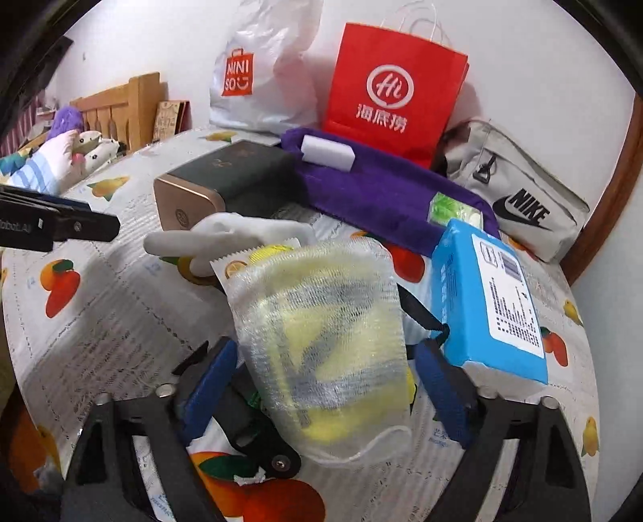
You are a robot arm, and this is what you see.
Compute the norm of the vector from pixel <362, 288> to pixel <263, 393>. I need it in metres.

0.067

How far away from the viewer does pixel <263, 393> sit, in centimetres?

10.3

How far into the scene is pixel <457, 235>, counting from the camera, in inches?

7.6

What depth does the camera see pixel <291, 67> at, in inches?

13.0

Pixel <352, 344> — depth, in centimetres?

10.2

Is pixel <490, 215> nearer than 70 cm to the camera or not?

yes

